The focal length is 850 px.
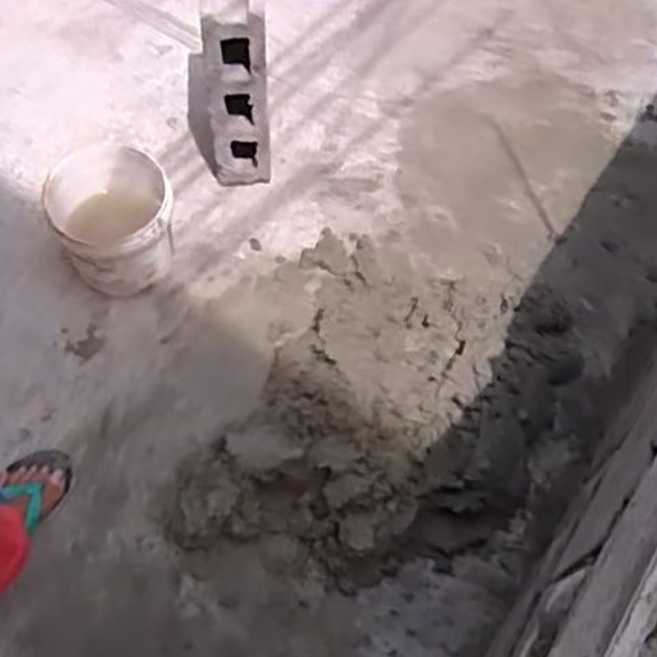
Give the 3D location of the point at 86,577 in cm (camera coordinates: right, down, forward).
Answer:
(-36.0, 37.0, 125.2)

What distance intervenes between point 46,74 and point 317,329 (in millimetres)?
844

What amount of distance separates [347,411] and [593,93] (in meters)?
0.944

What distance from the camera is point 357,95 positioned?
69.70 inches

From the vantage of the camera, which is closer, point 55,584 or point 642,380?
point 55,584

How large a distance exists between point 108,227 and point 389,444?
621mm

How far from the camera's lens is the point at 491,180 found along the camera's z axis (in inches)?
65.38

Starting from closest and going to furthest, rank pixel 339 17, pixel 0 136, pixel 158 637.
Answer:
pixel 158 637
pixel 0 136
pixel 339 17

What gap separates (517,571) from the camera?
1288 millimetres

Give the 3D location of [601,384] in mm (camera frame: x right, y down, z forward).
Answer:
(461, 94, 1446)

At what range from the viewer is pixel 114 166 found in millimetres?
1473

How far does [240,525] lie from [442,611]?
32.9 centimetres

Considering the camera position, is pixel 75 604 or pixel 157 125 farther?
pixel 157 125

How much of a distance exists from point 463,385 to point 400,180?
50.9 centimetres

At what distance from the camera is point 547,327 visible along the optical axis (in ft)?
4.850

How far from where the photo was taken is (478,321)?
141.5 centimetres

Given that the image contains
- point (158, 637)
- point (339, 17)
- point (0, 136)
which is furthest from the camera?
point (339, 17)

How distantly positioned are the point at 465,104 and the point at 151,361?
0.846m

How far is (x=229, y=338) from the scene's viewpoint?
1470mm

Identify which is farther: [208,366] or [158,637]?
[208,366]

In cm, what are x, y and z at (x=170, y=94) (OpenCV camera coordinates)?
(-31.6, -46.8, 172.4)

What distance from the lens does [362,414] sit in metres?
1.332

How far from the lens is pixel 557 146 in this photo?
1.700 m
